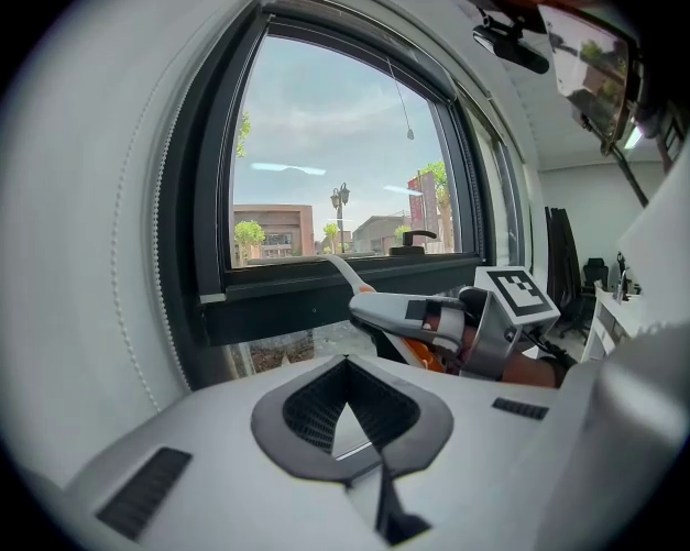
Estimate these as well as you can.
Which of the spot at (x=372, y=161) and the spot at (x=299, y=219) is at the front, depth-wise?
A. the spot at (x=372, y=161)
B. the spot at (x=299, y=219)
B.
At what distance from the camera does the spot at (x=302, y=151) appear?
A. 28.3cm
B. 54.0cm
A.
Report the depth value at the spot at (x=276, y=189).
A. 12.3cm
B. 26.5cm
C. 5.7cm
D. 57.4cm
B.
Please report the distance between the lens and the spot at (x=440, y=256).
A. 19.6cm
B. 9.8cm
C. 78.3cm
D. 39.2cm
D.
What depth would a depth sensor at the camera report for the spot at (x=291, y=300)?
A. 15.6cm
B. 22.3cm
B.
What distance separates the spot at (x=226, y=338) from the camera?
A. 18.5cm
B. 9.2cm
A.
